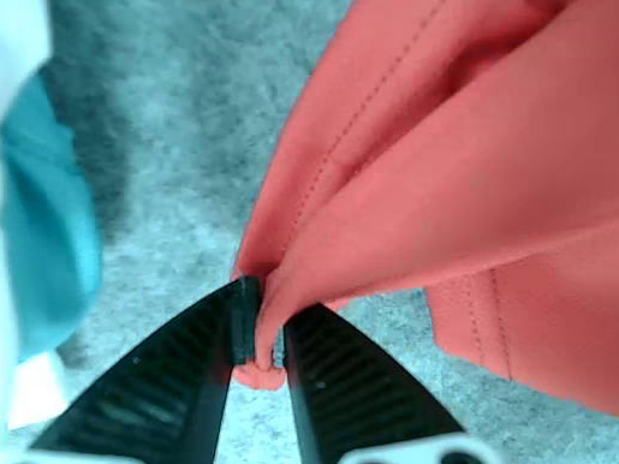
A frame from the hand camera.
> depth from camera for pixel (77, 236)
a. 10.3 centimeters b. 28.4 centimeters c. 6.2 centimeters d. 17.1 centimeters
a.
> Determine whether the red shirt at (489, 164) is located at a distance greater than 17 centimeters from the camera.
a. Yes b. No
b.
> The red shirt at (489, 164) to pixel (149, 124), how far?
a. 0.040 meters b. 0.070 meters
b.
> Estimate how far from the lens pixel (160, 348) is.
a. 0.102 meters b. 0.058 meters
a.
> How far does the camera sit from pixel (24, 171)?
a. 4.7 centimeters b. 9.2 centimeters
b.
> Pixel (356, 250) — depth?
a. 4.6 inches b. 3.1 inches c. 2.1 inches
a.
